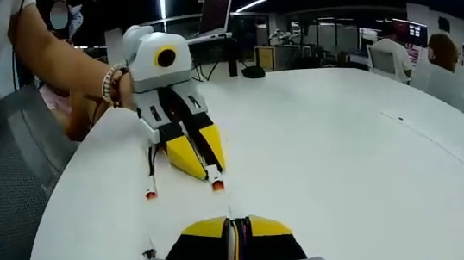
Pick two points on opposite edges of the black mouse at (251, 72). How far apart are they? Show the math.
Real size ~ 7.6 cm
Edge pixels: (241, 72), (264, 72)
Size in the image = 264 - 241 = 23 px
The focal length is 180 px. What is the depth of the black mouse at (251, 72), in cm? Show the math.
Depth = focal length * real size / size in the image = 180 * 7.6 / 23 = 59.5 cm
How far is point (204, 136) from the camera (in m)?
0.185
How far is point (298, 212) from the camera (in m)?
0.128
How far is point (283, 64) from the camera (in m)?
4.608
